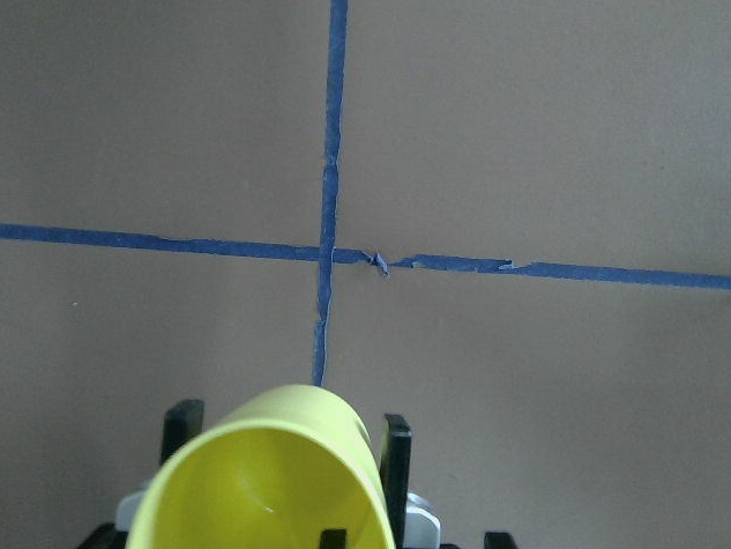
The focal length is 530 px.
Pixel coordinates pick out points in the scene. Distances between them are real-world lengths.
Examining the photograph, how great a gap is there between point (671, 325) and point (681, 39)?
18.8cm

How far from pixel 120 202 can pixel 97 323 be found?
0.279 feet

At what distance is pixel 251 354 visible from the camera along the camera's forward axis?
37.1 cm

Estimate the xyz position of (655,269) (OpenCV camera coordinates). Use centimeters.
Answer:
(19.8, -0.3, 36.4)

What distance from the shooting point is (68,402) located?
376 mm

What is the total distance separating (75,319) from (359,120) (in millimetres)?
231

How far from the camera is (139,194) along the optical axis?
33.9 centimetres

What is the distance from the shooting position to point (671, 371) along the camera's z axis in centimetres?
38.5

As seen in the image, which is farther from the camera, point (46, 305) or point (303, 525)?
point (46, 305)

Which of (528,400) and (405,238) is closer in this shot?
(405,238)

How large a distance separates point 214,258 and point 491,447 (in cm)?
24.2

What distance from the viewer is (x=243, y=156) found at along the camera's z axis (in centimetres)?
33.5

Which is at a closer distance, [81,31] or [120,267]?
[81,31]

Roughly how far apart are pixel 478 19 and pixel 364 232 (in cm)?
14.6

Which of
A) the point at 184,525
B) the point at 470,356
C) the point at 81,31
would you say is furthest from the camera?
the point at 470,356

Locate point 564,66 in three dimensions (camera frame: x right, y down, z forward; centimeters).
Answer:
(12.2, -12.8, 32.7)

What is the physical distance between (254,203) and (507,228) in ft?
0.545

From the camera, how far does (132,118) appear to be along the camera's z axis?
0.327 meters

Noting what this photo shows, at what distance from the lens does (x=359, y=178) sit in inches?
13.44

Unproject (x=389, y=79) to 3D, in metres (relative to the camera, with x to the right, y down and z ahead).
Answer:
(0.015, -0.119, 0.326)

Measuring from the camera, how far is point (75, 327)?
36.1cm

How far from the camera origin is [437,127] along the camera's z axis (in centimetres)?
33.5

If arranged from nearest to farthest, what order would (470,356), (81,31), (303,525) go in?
1. (303,525)
2. (81,31)
3. (470,356)
